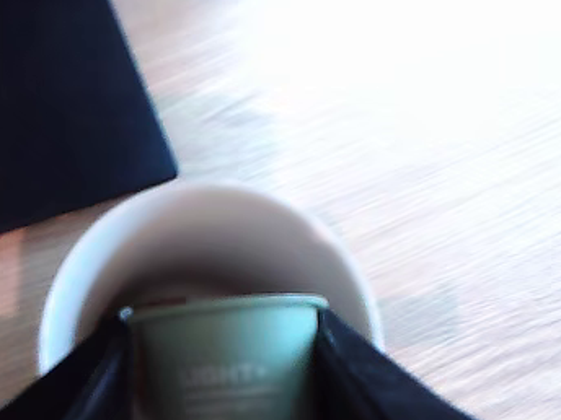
[request] what is distance of the pale green capsule at (237,417) to the camera
Answer in cm. Round it.
[reply] ~11 cm
[request] Give the 3D distance separating the pale green capsule at (237,417) and the spot at pixel (372,284). Answer in cm. Round it.
[reply] ~17 cm
[request] How far is the spot at pixel (472,184) from me, looking through this camera, in cm? Round it.
[reply] ~30 cm
[request] Let me check the distance from the spot at pixel (472,184) to the spot at pixel (351,407). Answer in cm. Round it.
[reply] ~21 cm
[request] Which of the two, the spot at pixel (331,344) or the spot at pixel (405,46), is further from the camera?
[reply] the spot at pixel (405,46)
[request] How far does the spot at pixel (493,175) lie from the point of view of this shot, in cm? Round it.
[reply] ~30 cm
